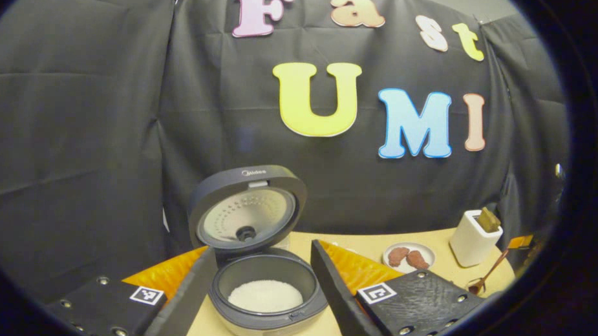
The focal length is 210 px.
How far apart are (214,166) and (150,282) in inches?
31.76

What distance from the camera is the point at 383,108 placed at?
2.361ft

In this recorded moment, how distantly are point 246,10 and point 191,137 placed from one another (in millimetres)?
743

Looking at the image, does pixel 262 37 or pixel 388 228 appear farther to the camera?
pixel 388 228

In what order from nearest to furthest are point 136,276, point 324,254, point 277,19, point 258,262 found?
point 136,276
point 324,254
point 258,262
point 277,19

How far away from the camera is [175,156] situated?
0.794 meters

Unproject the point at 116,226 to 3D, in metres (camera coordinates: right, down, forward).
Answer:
(-0.671, 0.285, 0.526)

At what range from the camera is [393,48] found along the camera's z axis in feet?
2.117

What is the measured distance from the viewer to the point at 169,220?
0.864 meters

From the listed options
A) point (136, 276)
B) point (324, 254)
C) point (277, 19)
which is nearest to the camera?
point (136, 276)

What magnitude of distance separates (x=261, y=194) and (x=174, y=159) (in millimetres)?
655

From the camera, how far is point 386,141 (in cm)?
74.8

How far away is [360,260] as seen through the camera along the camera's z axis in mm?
118

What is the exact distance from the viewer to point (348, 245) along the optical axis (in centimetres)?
71.7

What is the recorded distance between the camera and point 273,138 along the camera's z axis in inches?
31.00

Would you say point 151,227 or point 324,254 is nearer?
point 324,254

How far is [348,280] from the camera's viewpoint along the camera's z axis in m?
0.097

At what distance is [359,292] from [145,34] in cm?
115.9

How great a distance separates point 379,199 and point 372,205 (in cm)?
4.0

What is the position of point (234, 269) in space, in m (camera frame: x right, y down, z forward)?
(-0.130, 0.260, 0.390)

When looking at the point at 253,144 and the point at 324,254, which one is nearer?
the point at 324,254

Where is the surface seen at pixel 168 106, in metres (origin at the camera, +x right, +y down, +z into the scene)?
(-0.570, -0.303, 0.738)

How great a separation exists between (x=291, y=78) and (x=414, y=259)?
873 mm
